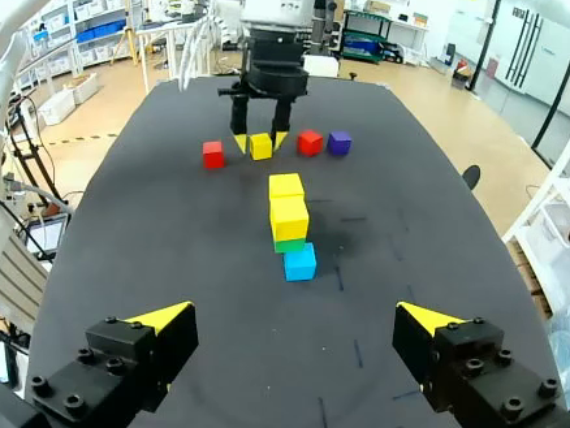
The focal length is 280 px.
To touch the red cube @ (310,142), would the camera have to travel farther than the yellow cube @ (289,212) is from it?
Yes

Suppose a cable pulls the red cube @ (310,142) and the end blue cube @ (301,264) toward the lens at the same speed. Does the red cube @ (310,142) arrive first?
No

